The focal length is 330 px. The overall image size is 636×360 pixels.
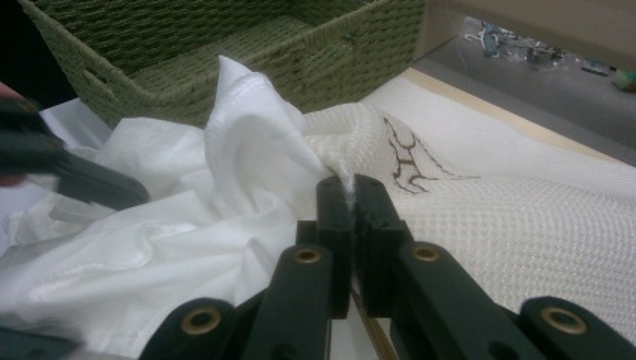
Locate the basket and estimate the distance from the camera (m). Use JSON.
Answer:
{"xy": [338, 51], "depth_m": 0.330}

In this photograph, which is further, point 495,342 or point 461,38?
point 461,38

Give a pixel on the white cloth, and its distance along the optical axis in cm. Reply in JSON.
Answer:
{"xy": [150, 248], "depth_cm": 16.0}

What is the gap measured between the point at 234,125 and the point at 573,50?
1.472 m

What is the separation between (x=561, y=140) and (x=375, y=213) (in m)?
0.405

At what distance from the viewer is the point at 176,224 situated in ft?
0.547

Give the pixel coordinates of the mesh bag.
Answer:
(525, 218)

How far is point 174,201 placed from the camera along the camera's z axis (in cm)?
17.0

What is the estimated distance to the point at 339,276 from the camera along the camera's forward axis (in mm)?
82

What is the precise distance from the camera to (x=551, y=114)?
4.592ft

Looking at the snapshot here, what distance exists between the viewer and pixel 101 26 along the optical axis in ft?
1.219

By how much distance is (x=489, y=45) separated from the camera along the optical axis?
68.08 inches

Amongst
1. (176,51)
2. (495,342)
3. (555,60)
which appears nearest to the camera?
(495,342)

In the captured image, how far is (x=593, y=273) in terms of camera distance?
6.54 inches

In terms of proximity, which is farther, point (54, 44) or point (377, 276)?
point (54, 44)

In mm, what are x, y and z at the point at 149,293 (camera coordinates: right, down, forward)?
(-79, 53, 153)

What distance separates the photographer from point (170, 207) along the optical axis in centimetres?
16.9

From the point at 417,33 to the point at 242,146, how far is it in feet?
1.256

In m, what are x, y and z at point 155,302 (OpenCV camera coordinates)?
(-0.077, 0.058, 0.155)

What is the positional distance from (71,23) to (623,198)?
23.31 inches
